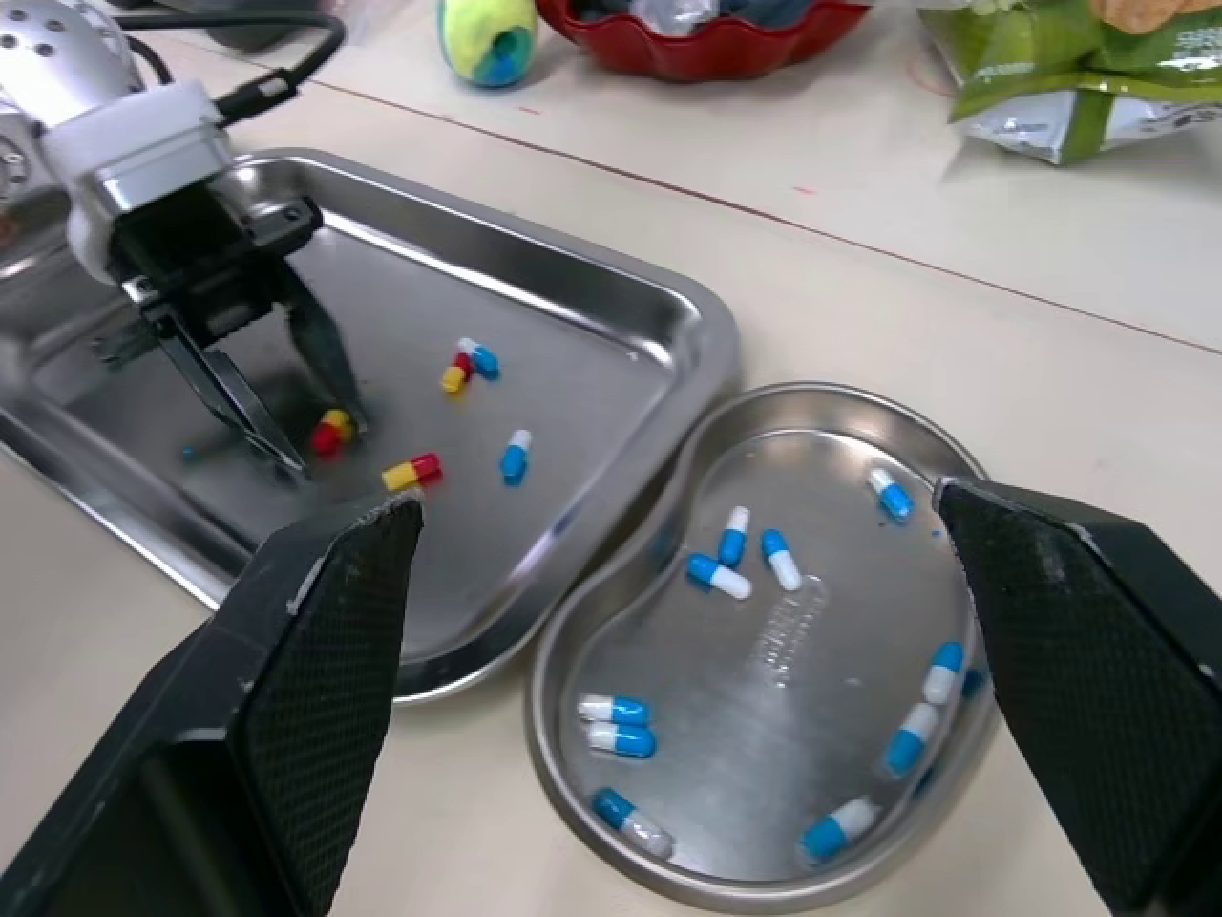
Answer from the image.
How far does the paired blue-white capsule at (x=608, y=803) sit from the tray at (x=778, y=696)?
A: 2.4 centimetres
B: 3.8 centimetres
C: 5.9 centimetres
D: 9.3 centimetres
C: 5.9 centimetres
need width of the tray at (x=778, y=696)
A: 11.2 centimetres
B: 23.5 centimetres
A: 11.2 centimetres
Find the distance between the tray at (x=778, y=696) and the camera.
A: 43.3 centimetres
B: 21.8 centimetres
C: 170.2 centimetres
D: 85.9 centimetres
B: 21.8 centimetres
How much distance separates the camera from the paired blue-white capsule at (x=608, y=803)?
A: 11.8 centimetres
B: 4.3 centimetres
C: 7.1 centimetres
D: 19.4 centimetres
D: 19.4 centimetres
